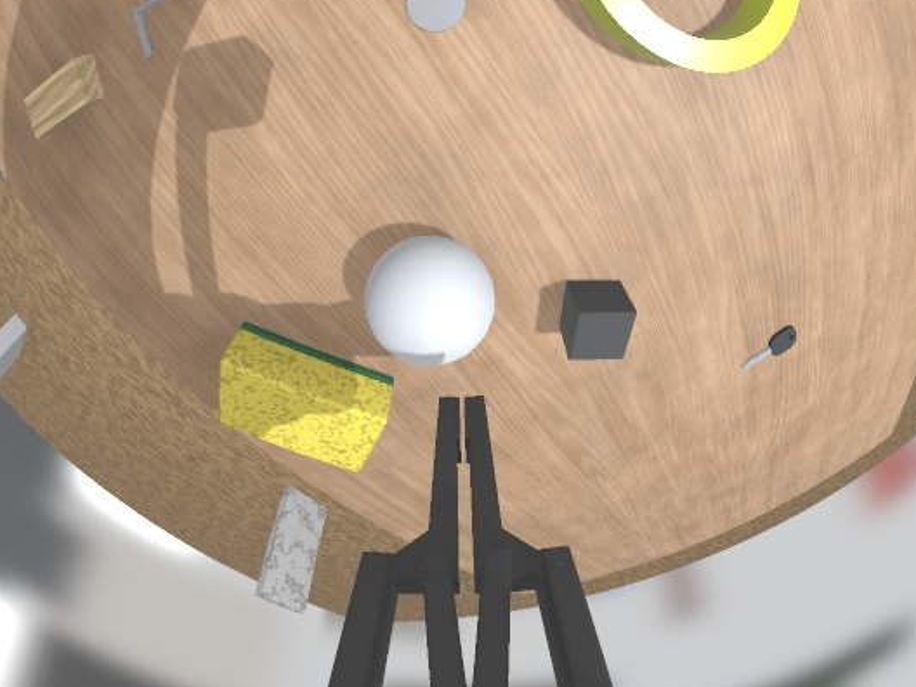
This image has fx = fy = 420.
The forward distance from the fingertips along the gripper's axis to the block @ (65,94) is 7.1 cm.
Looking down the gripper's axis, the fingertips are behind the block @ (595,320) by 5.2 cm.
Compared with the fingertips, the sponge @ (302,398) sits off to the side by 8.5 cm left.
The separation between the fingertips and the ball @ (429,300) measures 4.2 cm.
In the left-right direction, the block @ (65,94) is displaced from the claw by 20.6 cm left.
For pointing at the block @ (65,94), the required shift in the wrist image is up.
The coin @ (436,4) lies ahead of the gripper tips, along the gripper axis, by 7.7 cm.
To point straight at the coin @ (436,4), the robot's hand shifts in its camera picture up.
